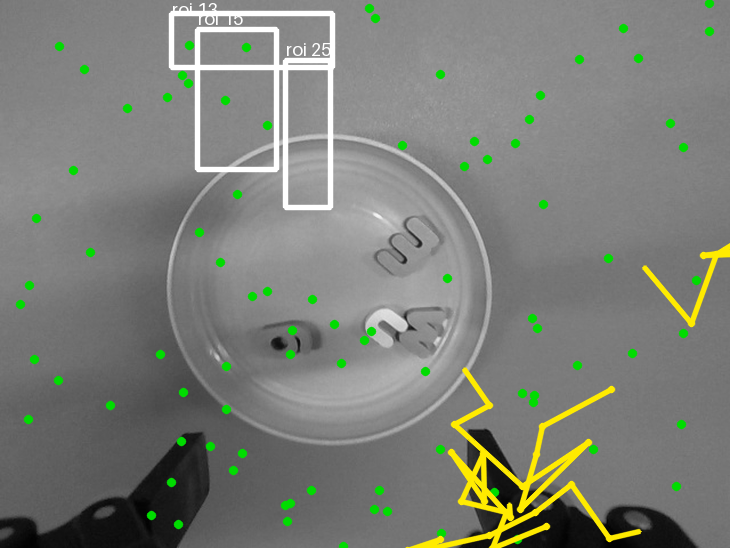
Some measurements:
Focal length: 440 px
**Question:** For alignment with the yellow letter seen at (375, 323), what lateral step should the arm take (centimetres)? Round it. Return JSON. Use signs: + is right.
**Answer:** {"right_cm": 2}

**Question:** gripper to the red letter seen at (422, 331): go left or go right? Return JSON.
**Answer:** {"estimate": "right"}

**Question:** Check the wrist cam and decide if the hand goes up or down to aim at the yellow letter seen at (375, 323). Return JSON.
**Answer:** {"estimate": "up"}

